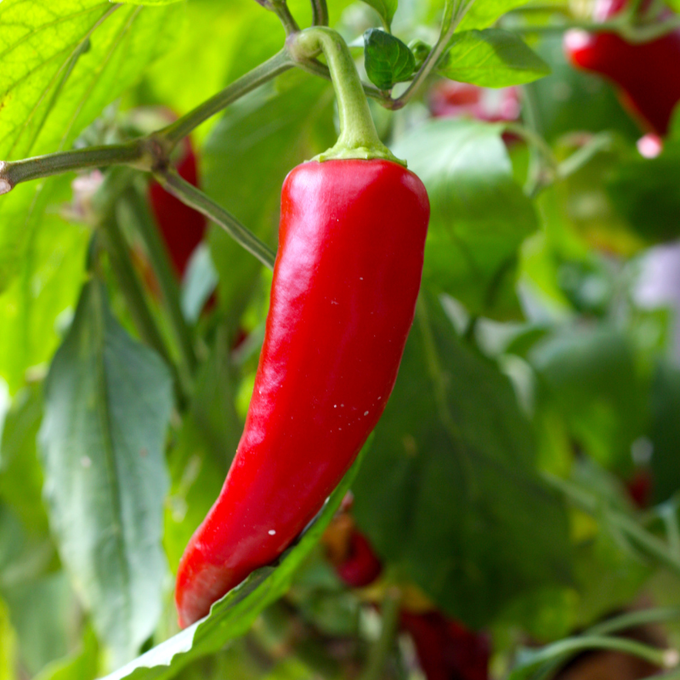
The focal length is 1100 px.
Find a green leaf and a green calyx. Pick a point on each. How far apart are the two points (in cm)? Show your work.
Green leaf: pixel (109, 470), depth ~ 24.8 cm
Green calyx: pixel (346, 94), depth ~ 17.8 cm
Gap in the image plane ~ 8.7 cm
Depth gap = 24.8 - 17.8 = 7.0 cm
Straight-line distance = sqrt(gap in the image plane**2 + depth gap**2) = sqrt(8.7**2 + 7.0**2) = 11.2 cm
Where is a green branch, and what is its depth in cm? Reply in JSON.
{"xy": [225, 98], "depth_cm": 19.6}
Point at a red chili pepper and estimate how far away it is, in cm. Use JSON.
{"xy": [315, 342], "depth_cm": 17.6}
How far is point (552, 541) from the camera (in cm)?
28.8
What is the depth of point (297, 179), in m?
0.177
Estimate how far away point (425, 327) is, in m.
0.280
